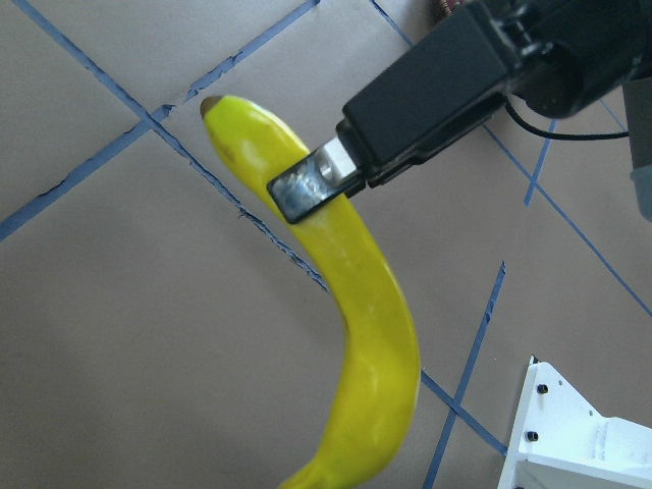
Report the point-to-point distance between pixel (488,274) and pixel (25,448). In centimetres, please. Round it.
~49 cm

How distant is pixel (186,463) from pixel (108,96)? In centimetres, please. Round it.
~30 cm

Estimate how far from the lens pixel (108,96) is. In centimetres, please. Round it.
~39 cm

How far away from the viewer does pixel (399,408) sit? In centimetres, please. Round it.
~24 cm

Can you estimate how far pixel (35,342) is from pixel (399,408)? In centimetres, please. Round it.
~24 cm

From where this photo was taken, how far away is pixel (25,448)? In centimetres, please. Round it.
~29 cm

How far from the camera would you say pixel (488,274) is? In centimetres, please. Round it.
~58 cm

whats closer to the camera pixel (186,463) or pixel (169,198)
pixel (186,463)

